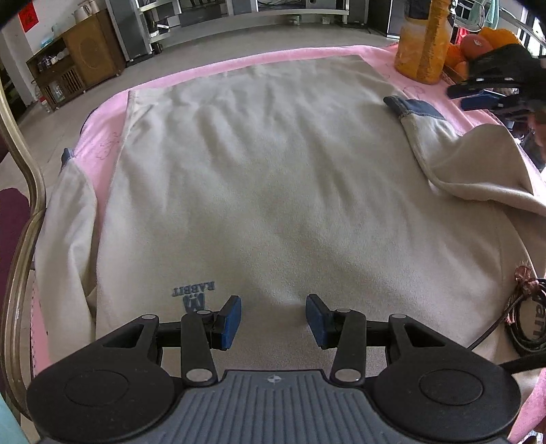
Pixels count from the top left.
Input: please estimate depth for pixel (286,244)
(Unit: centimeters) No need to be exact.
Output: 19 centimeters
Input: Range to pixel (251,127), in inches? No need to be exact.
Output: 10 inches
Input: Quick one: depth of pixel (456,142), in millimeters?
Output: 223 millimeters
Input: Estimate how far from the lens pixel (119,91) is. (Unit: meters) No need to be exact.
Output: 1.25 meters
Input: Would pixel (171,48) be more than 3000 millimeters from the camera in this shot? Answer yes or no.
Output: No
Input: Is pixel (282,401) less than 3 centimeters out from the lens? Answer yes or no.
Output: No
